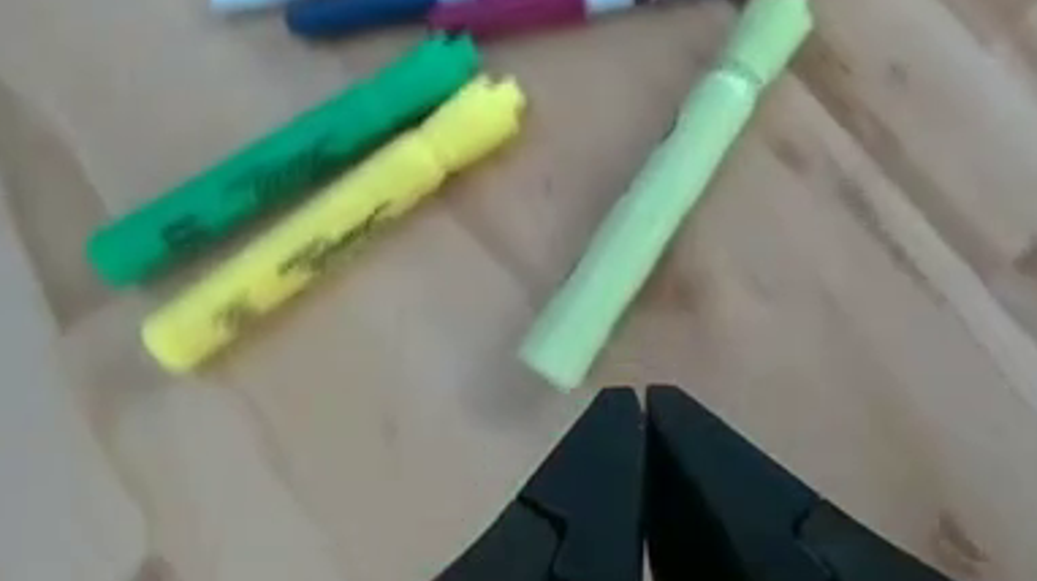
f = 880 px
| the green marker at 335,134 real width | 19 millimetres |
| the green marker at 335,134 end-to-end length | 122 millimetres |
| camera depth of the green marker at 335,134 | 242 millimetres |
